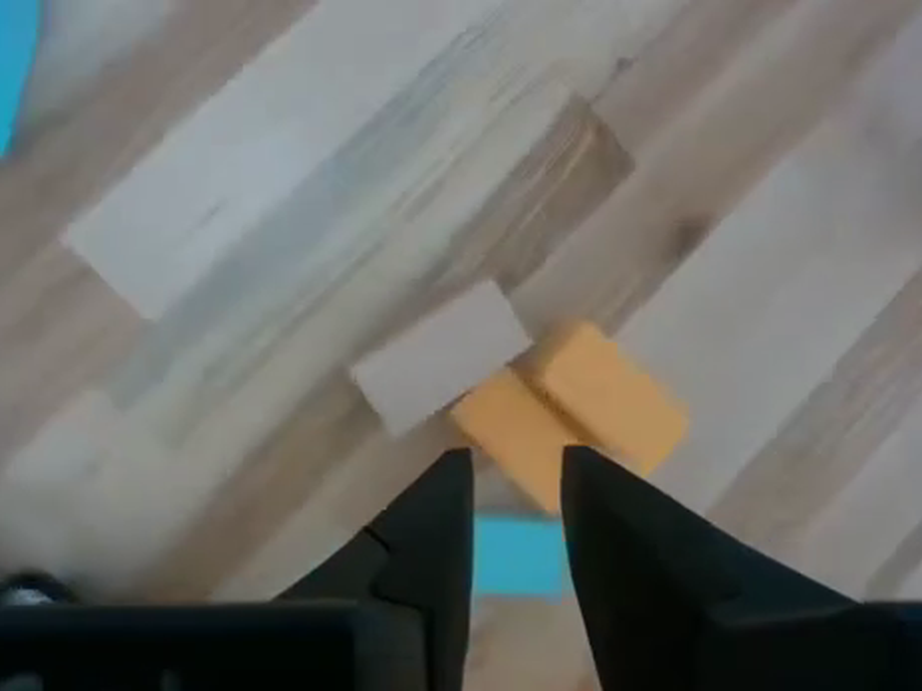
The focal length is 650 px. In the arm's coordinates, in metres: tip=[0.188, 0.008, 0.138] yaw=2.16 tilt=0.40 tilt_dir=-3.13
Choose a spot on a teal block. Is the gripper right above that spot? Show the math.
Teal block: at (514, 554)
Going straight down, the gripper lands at: (408, 413)
Offset right in the image ≈ 0.044 m
Offset up in the image ≈ -0.060 m
Image right, in the arm's axes = (cos(yaw), sin(yaw)) = (cos(2.16), sin(2.16)) = (-0.556, 0.831)
Image up, in the arm's axes = (-sin(yaw), cos(yaw)) = (-0.831, -0.556)
Move = offset right · image right + offset up · image up = 0.044 · (-0.556, 0.831) + (-0.060) · (-0.831, -0.556) = (0.025, 0.070) m
Target = tip + move = (0.188, 0.008) + (0.025, 0.070) = (0.213, 0.078) m
Length of the move = √(0.025² + 0.070²) = 0.074 m
Lined up (within 0.02 m)? 0.074 ≥ 0.02, so no
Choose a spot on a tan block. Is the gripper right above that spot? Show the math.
Tan block: at (437, 353)
Going straight down, the gripper lands at: (408, 413)
Offset right in the image ≈ 0.010 m
Offset up in the image ≈ 0.022 m
Image right, in the arm's axes = (cos(yaw), sin(yaw)) = (cos(2.16), sin(2.16)) = (-0.556, 0.831)
Image up, in the arm's axes = (-sin(yaw), cos(yaw)) = (-0.831, -0.556)
Move = offset right · image right + offset up · image up = 0.010 · (-0.556, 0.831) + 0.022 · (-0.831, -0.556) = (-0.024, -0.004) m
Target = tip + move = (0.188, 0.008) + (-0.024, -0.004) = (0.164, 0.004) m
Length of the move = √((-0.024)² + (-0.004)²) = 0.024 m
Lined up (within 0.02 m)? 0.024 ≥ 0.02, so no
